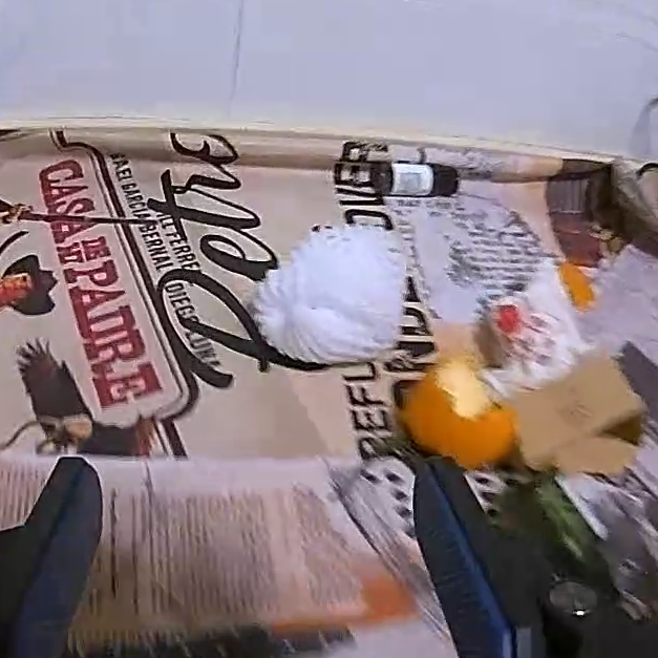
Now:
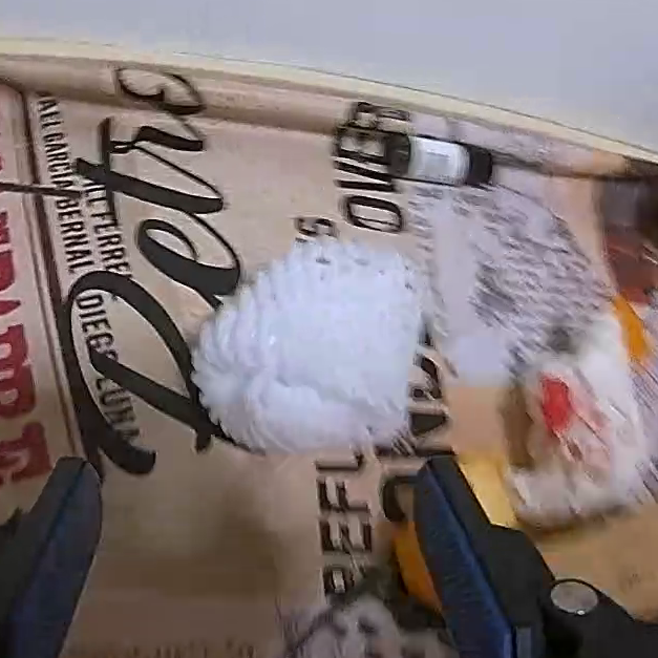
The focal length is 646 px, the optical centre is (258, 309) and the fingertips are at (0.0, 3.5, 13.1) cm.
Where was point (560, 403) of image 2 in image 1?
[510, 317]
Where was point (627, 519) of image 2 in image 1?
[565, 381]
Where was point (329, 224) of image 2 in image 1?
[336, 229]
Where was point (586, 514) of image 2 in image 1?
[537, 387]
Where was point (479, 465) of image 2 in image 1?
[457, 366]
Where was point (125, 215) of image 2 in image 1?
[190, 233]
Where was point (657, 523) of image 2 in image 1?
[585, 377]
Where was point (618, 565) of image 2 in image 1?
[559, 403]
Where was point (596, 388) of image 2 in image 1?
[535, 304]
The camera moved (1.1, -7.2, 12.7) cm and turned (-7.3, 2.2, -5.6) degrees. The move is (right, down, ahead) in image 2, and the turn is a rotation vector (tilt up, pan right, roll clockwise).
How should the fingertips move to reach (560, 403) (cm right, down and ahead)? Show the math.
Match in image 1: (510, 317)
Lens distortion: large, but it has little effect on this depth
Corrected for the turn = (510, 317) rotated by (7.3, -2.2, 5.6) degrees = (485, 258)
Parallax in y = 258 - 403 = -145 px
Pixels from centre = 258 - 309 = -51 px
Depth = (focal length · move down - pixels from centre · move ahead) / parallax = (646 · (-7.2) - (-51) · 12.7) / (-145) = (-4651.2 - (-647.7)) / (-145) = -4003.5 / (-145) = 27.6 cm
Right of the camera ≈ 14.1 cm
Down from the camera ≈ 4.4 cm
From the fingertips = (right, down, depth) - fingertips = (14.1, 4.4, 27.6) - (0.0, 3.5, 13.1) = (14.1, 0.9, 14.5) cm
Is that point where the fingertips would close? no
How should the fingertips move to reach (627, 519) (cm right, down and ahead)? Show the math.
Match in image 1: (565, 381)
Lens distortion: too large to triangulate
Depth ≈ 21.5 cm
Right of the camera ≈ 14.5 cm
Down from the camera ≈ 8.3 cm
From the fingertips = (right, down, depth) - fingertips = (14.5, 8.3, 21.5) - (0.0, 3.5, 13.1) = (14.5, 4.8, 8.4) cm
Is that point where the fingertips would close? no
